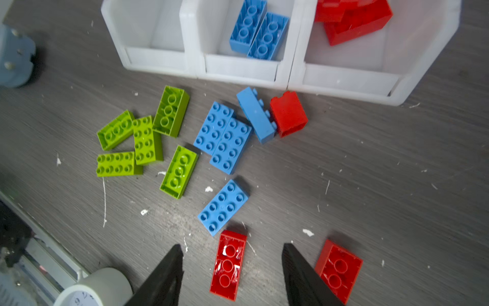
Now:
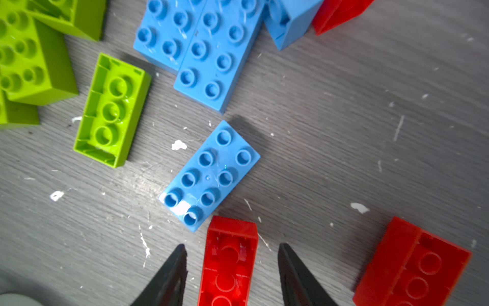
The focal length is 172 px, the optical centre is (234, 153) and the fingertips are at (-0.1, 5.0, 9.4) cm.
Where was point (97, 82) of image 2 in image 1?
[174, 157]
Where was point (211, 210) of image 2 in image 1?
[222, 224]
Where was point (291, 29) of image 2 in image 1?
[262, 140]
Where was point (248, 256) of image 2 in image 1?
[240, 253]
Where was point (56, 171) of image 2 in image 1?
[146, 199]
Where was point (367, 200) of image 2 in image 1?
[312, 228]
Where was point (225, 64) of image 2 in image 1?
[233, 154]
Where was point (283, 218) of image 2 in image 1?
[263, 235]
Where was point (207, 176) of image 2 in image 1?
[221, 206]
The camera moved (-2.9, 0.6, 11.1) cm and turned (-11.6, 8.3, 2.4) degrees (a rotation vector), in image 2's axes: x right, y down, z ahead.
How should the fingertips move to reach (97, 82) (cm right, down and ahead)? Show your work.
Match in image 1: (174, 157)
Lens distortion: small
Corrected for the turn = (174, 157) rotated by (11.6, -8.3, -2.4) degrees = (143, 124)
Shift in x = 143 − 97 = 46 px
Pixels from centre = 143 − 234 = -91 px
Depth = (focal length × move right − pixels from centre × move ahead) / shift = (172 × (-2.9) − (-91) × 11.1) / 46 = (-498.8 − (-1010.1)) / 46 = 511.3 / 46 = 11.1 cm
Right of the camera ≈ -8.8 cm
Down from the camera ≈ -4.3 cm
From the fingertips = (right, down, depth) − fingertips = (-8.8, -4.3, 11.1) − (-0.1, 5.0, 9.4) = (-8.7, -9.3, 1.7) cm
Between the fingers? no
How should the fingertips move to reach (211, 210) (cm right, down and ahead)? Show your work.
Match in image 1: (222, 224)
Lens distortion: small, but non-square pixels can throw off triangulation
Depth by eye ≈ 10.8 cm
Right of the camera ≈ -1.5 cm
Down from the camera ≈ 3.3 cm
From the fingertips = (right, down, depth) − fingertips = (-1.5, 3.3, 10.8) − (-0.1, 5.0, 9.4) = (-1.4, -1.7, 1.4) cm
Between the fingers? no
